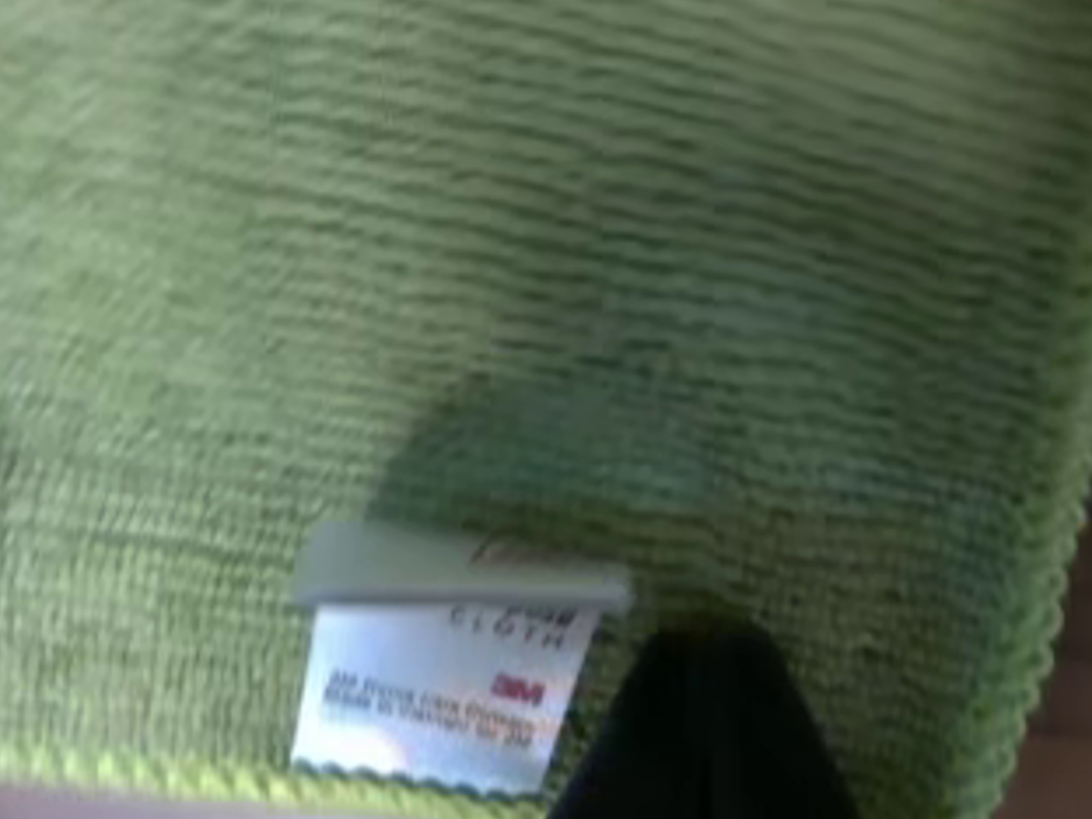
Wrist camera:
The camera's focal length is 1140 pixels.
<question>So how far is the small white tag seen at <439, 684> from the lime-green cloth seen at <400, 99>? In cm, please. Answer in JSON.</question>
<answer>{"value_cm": 4.5}</answer>
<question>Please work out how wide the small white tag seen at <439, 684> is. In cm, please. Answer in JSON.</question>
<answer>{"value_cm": 2.0}</answer>
